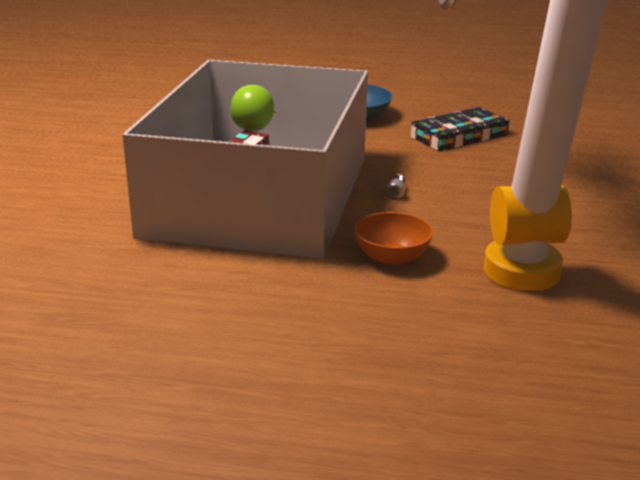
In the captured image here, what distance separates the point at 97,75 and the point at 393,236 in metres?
1.073

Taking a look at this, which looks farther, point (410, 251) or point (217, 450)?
point (410, 251)

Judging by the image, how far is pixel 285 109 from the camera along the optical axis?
62.87 inches

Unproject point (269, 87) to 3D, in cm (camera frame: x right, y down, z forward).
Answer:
(-9.4, -28.2, 158.3)

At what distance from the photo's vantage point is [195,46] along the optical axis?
230.9cm

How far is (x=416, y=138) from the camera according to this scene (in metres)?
1.701

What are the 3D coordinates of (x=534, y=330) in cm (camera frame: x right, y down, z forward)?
(27.7, 11.7, 110.4)

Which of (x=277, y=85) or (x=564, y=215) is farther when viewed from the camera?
(x=277, y=85)

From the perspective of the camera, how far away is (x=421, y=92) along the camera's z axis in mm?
1976

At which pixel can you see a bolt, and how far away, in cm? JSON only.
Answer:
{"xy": [396, 187], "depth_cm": 143.9}

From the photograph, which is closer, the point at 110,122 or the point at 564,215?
the point at 564,215

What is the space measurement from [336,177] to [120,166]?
0.472m

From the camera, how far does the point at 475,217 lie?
4.582 ft

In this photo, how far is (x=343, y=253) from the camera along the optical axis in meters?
1.283

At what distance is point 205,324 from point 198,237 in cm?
22.1

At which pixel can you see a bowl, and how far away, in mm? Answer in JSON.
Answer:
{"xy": [393, 235], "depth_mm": 1307}

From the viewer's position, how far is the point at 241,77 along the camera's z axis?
1585mm

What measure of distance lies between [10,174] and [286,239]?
22.92 inches

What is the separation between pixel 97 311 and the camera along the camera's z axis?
113.3 cm
